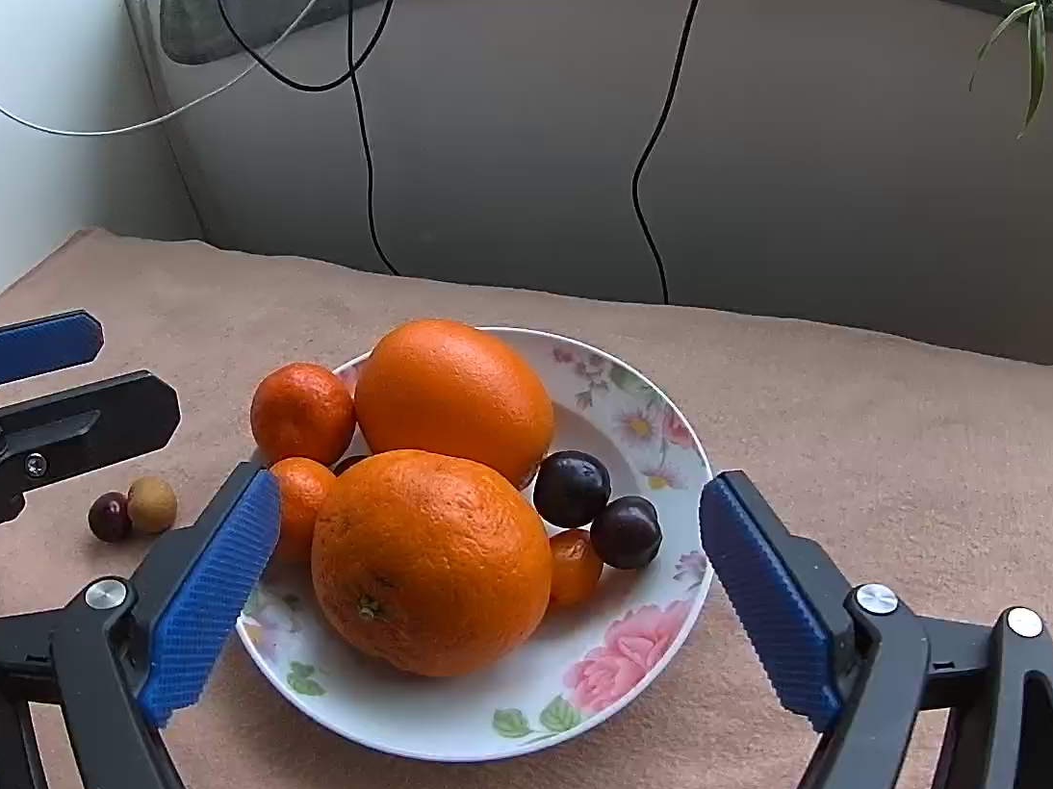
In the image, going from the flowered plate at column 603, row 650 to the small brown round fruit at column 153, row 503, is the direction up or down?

up

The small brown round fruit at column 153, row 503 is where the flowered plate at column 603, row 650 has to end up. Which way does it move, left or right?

left

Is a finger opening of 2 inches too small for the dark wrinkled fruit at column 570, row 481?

no

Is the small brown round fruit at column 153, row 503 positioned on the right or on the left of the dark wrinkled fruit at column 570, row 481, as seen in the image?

left

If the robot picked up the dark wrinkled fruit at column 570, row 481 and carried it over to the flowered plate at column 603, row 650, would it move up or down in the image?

down

